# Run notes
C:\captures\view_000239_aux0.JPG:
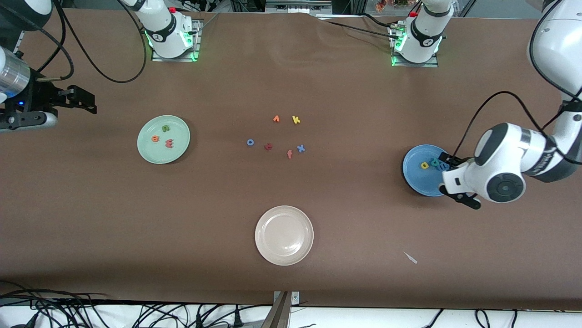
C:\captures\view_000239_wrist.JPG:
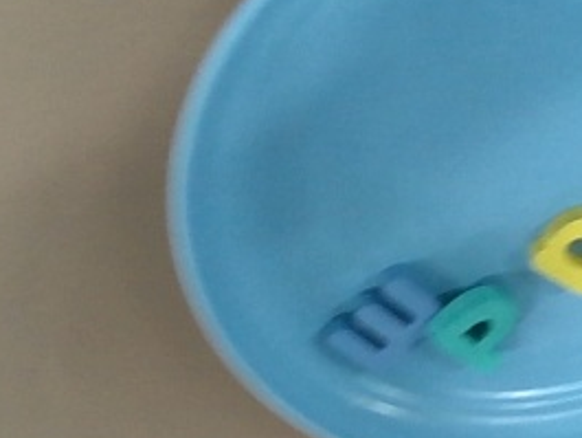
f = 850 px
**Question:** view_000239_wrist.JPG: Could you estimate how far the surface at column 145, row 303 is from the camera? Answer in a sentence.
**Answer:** Along the camera's viewing axis, the surface at column 145, row 303 is 0.287 meters out.

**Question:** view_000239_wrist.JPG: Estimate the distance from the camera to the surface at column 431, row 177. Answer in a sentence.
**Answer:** The surface at column 431, row 177 lies at roughly 0.246 meters from the camera.

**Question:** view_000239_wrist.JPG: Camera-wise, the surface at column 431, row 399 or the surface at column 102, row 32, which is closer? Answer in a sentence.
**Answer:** Measured from the camera, the closer of the surface at column 431, row 399 and the surface at column 102, row 32 is the surface at column 102, row 32.

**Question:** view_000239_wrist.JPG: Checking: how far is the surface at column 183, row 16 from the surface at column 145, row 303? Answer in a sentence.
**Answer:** A string stretched from the surface at column 183, row 16 to the surface at column 145, row 303 would measure 0.098 meters.

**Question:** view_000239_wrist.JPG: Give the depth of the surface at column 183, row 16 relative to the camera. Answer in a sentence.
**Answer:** The surface at column 183, row 16 lies at roughly 0.237 meters from the camera.

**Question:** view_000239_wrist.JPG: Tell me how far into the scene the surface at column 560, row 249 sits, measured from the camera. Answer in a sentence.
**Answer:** Measured from the camera, the surface at column 560, row 249 is 0.244 meters away.

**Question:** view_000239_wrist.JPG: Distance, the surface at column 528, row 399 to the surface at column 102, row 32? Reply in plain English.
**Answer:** Straight-line distance, the surface at column 528, row 399 to the surface at column 102, row 32: 0.177 meters.

